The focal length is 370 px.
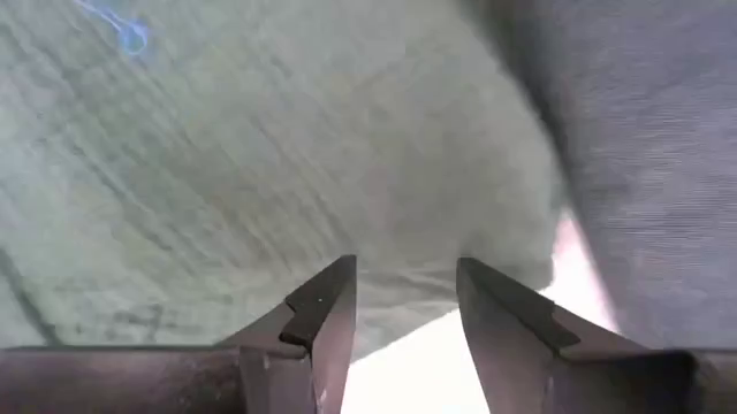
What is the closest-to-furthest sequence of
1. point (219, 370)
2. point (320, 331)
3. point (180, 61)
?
point (219, 370)
point (320, 331)
point (180, 61)

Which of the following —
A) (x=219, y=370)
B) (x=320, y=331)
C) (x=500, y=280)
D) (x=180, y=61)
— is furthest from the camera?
(x=180, y=61)

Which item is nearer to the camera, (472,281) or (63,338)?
(472,281)

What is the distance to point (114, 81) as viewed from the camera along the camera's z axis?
0.140 meters

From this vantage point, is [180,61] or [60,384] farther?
[180,61]

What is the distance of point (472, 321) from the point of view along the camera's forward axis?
0.090 meters

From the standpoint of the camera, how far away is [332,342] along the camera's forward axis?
0.070 meters

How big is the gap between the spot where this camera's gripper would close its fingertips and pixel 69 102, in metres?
0.142

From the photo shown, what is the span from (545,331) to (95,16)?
0.172m

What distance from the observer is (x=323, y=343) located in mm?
63

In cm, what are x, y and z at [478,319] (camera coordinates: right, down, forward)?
(2.5, 2.6, 8.7)

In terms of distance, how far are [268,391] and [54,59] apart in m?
0.162

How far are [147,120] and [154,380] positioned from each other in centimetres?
13.9

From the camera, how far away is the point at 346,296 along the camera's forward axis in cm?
8.3

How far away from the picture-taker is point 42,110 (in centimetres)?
14.1

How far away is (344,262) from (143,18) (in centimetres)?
11.8

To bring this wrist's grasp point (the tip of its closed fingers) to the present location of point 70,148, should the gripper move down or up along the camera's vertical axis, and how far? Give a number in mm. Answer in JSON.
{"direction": "up", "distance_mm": 42}

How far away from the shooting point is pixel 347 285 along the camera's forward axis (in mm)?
85

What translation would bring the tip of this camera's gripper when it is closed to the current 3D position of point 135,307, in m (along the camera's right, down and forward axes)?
(-0.117, 0.026, 0.059)

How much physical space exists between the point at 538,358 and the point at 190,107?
0.471 feet

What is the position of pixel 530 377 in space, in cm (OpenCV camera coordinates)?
(2.8, 3.0, 6.5)

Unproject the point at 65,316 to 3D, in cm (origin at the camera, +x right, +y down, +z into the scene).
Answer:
(-13.9, 4.9, 16.8)

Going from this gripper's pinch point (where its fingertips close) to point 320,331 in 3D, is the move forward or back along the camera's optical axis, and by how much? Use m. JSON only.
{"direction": "back", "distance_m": 0.047}

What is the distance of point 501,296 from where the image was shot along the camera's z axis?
77 millimetres

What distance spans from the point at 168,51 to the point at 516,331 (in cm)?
14.8

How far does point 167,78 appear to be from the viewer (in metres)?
0.141

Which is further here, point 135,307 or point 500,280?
point 135,307
